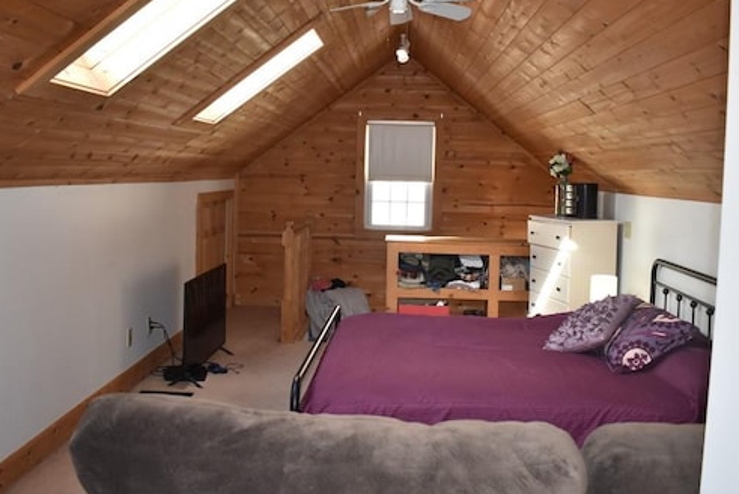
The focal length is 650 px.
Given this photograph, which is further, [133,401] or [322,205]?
[322,205]

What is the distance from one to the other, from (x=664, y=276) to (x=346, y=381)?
2.62 metres

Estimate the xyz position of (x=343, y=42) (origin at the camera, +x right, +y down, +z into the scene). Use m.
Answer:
(-0.19, -1.54, 4.89)

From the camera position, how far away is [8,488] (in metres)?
3.24

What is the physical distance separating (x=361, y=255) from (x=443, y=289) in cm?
136

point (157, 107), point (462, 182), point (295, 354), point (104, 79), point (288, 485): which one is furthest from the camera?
point (462, 182)

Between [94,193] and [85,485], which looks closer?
[85,485]

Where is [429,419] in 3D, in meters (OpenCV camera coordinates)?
(0.25, 0.72, 2.76)

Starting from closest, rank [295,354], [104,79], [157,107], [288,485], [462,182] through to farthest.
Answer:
[288,485]
[104,79]
[157,107]
[295,354]
[462,182]

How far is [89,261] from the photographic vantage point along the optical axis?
409 cm

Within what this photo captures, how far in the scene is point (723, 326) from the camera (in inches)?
53.2

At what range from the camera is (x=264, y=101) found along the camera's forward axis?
5133 mm

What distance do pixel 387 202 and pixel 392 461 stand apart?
5.85 meters

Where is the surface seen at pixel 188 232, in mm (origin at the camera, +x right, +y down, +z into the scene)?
(-1667, -134, 6068)

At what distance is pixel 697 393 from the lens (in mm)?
2805

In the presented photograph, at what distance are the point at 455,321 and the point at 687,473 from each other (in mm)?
2501

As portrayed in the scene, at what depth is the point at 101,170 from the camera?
4.10 m

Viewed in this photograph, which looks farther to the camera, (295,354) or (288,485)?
(295,354)

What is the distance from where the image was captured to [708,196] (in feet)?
12.2

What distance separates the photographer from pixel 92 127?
3.28 m

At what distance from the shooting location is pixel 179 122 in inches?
162

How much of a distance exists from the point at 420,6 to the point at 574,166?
3.19 meters

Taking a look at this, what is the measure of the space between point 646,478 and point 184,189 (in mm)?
4996
